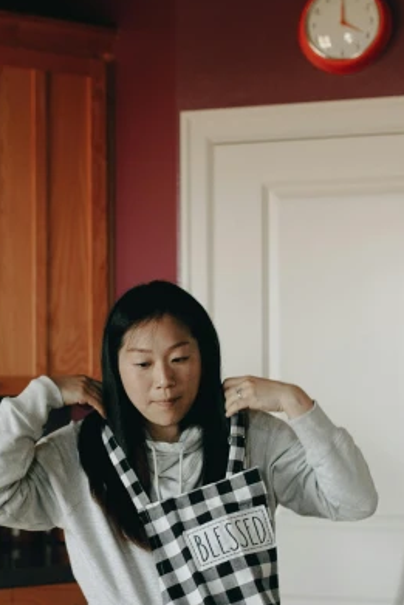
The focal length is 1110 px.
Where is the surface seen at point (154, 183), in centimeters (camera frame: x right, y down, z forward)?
(-13, -33, 309)

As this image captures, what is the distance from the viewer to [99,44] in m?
3.24

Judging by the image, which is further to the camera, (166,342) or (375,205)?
(375,205)

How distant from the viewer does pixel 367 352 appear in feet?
9.28

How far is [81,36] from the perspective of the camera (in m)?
3.20

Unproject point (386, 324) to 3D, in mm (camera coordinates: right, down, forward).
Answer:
(463, 56, 2823)

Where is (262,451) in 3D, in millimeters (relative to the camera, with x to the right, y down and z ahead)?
(102, 251, 1868)

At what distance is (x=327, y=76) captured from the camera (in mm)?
2891

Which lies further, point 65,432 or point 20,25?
point 20,25

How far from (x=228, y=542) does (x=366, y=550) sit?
3.91 ft

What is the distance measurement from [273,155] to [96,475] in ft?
4.44

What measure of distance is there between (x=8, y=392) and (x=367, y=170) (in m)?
1.12

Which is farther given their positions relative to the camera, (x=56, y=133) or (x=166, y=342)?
(x=56, y=133)

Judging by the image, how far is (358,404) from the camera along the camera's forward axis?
9.26ft

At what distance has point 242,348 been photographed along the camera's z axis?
9.50 ft

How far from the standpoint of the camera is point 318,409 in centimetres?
180

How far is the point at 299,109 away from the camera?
290cm

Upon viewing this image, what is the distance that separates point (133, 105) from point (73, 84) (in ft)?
0.59

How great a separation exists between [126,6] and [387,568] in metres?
1.74

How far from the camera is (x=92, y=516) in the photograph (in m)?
1.79

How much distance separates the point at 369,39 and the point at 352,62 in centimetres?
7
